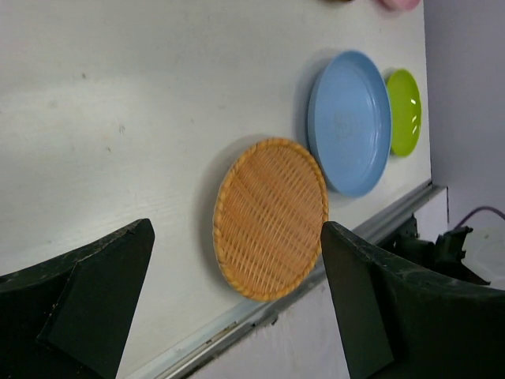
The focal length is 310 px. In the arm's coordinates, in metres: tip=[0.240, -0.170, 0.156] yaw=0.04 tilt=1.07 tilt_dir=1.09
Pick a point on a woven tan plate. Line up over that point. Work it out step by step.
Woven tan plate: at (271, 213)
Spot straight below the gripper: (127, 210)
Gap right in the picture ≈ 0.158 m
Gap up in the picture ≈ -0.011 m
Picture right, in the arm's axes = (cos(yaw), sin(yaw)) = (cos(0.04), sin(0.04)) = (0.999, 0.040)
Picture up, in the arm's axes = (-sin(yaw), cos(yaw)) = (-0.040, 0.999)
Move = gap right × picture right + gap up × picture up = 0.158 × (0.999, 0.040) + (-0.011) × (-0.040, 0.999) = (0.158, -0.005) m
Target = tip + move = (0.240, -0.170) + (0.158, -0.005) = (0.398, -0.175) m
Distance to move = √(0.158² + (-0.005)²) = 0.158 m
Lined up before moving (within 0.02 m)? 0.158 ≥ 0.02, so no
